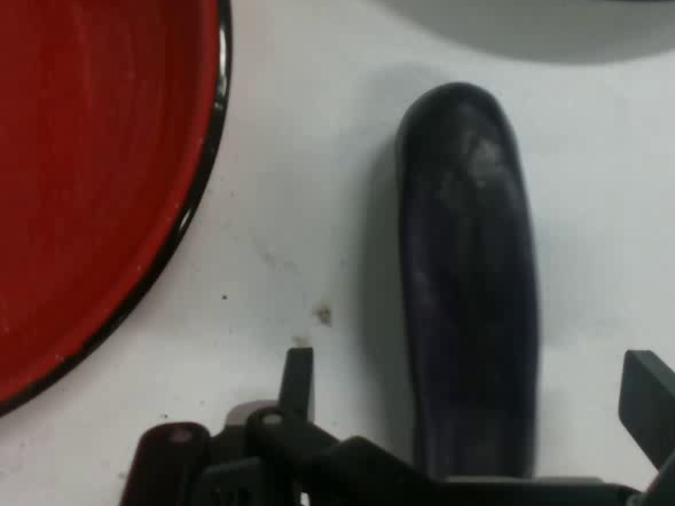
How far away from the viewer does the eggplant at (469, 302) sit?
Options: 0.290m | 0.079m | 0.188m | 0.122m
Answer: 0.188m
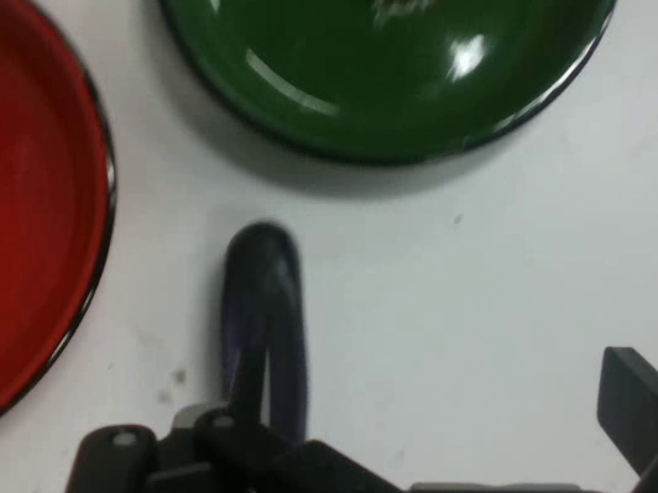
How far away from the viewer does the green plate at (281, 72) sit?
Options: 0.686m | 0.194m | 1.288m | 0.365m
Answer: 0.365m
